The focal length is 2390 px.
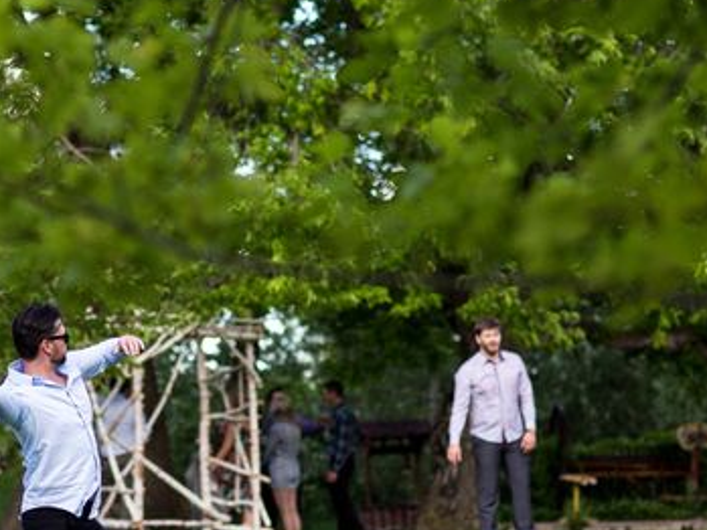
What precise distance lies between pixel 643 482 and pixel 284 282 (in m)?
13.2

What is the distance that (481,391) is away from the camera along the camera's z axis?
21325 mm

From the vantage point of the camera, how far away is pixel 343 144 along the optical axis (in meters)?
4.72

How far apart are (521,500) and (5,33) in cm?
1717

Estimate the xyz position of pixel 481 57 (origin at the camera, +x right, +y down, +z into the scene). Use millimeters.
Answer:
(294, -478, 5501)

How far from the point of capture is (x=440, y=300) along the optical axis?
32.3m

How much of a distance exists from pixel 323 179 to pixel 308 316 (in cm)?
2969

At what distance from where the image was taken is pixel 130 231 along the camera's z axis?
4686mm

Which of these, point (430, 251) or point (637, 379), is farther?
point (637, 379)

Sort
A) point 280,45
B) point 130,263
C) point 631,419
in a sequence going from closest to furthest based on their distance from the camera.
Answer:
point 130,263 → point 280,45 → point 631,419

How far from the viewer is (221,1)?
5783 millimetres

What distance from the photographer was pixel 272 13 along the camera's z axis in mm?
5557

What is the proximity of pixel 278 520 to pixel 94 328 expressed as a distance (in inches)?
564

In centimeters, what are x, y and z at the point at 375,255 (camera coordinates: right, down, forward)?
(5, -2, 513)

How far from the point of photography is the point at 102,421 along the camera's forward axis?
29598mm

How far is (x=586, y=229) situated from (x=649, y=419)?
3958 cm

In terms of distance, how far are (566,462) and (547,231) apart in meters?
33.3

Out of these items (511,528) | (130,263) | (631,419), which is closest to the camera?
(130,263)

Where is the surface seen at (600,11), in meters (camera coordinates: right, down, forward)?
(0.56, -0.58, 5.45)

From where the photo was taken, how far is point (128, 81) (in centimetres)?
466

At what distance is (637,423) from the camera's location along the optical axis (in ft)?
143

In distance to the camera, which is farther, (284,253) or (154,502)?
(154,502)

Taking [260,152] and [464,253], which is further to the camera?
[260,152]
